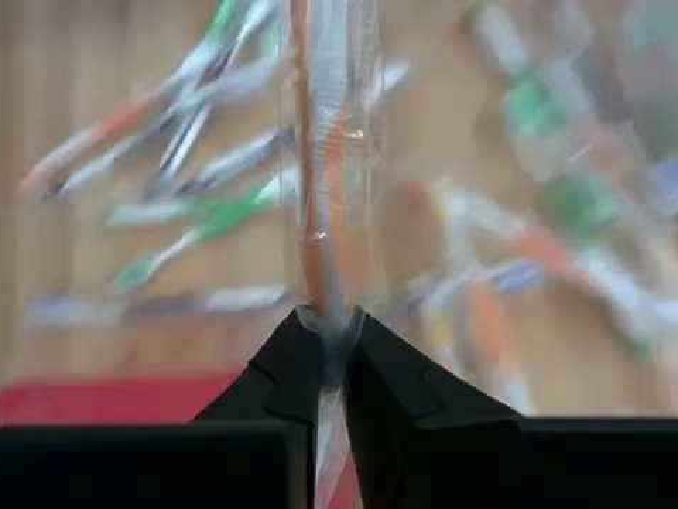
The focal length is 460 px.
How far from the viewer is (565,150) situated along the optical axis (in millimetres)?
316

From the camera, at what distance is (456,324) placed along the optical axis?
0.289 m

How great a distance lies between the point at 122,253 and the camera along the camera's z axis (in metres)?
0.308

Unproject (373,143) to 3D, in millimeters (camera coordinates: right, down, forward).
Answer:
(23, -77, 324)

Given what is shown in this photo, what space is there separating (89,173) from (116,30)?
0.128m

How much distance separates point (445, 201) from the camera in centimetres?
31.2

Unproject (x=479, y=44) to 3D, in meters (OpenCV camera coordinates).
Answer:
(0.101, -0.152, 0.342)

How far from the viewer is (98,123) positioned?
333mm

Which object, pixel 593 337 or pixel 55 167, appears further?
pixel 55 167

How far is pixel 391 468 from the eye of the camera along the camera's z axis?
0.068m

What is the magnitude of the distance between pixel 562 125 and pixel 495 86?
5.2cm

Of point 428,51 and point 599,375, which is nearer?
point 599,375

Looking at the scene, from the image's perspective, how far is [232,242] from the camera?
308mm

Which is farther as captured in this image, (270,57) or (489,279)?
(270,57)

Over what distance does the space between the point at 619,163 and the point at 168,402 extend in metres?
0.325

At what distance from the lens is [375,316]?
0.967 ft

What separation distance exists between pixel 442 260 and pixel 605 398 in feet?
0.390

